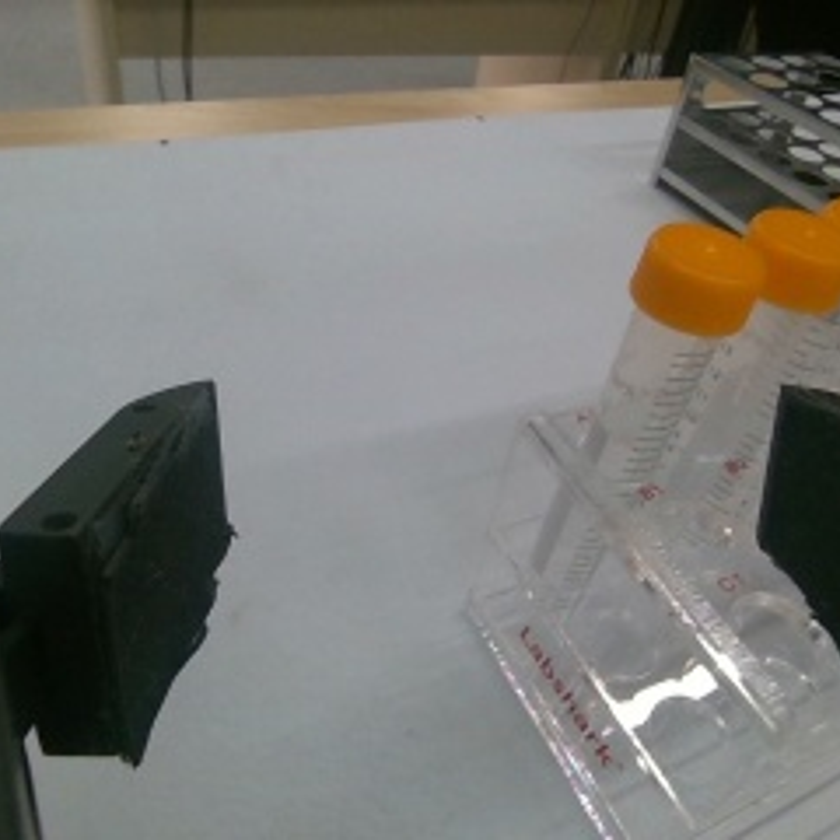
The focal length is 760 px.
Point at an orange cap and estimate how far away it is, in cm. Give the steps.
Pixel: (698, 278)
Opposite edges: (641, 256), (755, 301)
Size in the image = √((755 - 641)² + (301 - 256)²) = 123 px
Real size ≈ 2.0 cm
Distance from the camera = focal length × real size / size in the image = 760 × 2.0 / 123 = 12.4 cm
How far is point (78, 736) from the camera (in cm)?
6.8
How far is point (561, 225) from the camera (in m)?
0.395
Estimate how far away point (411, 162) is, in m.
0.426
